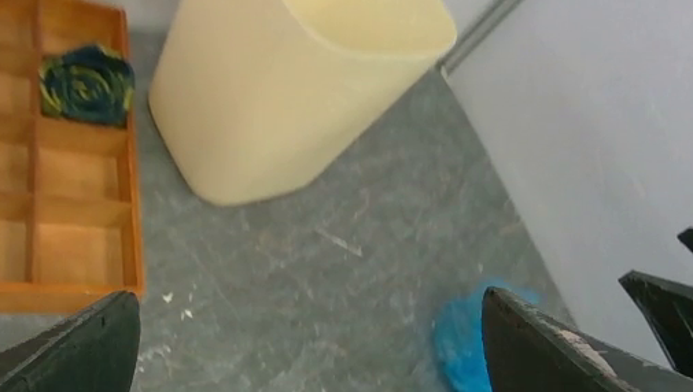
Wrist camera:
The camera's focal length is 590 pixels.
Q: Pick the nearer of pixel (117, 185) and pixel (633, 322).
A) pixel (117, 185) B) pixel (633, 322)
A: A
Q: Pick the nearer of pixel (330, 237) and pixel (529, 228).
A) pixel (529, 228) B) pixel (330, 237)
A: B
Q: Pick the nearer of pixel (583, 130) and pixel (397, 288).
A) pixel (397, 288) B) pixel (583, 130)
A: A
Q: Depth reading at pixel (452, 313)?
A) 1146 millimeters B) 707 millimeters
A: B
Q: Pixel (633, 322) is how far from pixel (397, 288)?
A) 1187 millimeters B) 376 millimeters C) 2109 millimeters D) 668 millimeters
A: B
Q: Estimate the true distance between pixel (117, 185) and pixel (330, 237).
A) 251 millimeters B) 440 millimeters
A: A
